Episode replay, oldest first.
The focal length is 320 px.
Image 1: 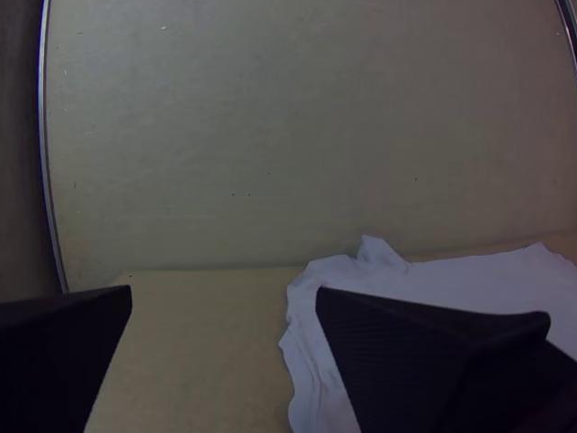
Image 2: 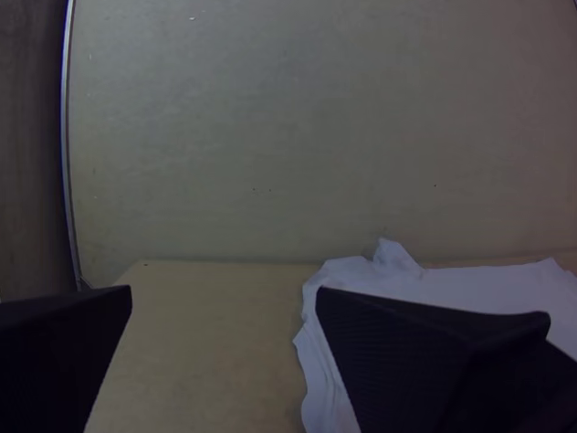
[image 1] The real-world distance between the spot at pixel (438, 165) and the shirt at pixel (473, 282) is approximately 26.2 centimeters.
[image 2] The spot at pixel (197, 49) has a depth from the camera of 50.3 centimeters.
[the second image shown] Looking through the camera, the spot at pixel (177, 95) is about 51.9 centimeters away.
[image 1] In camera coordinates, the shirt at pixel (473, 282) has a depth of 43.4 centimeters.
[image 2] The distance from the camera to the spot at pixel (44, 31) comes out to 42.1 centimeters.
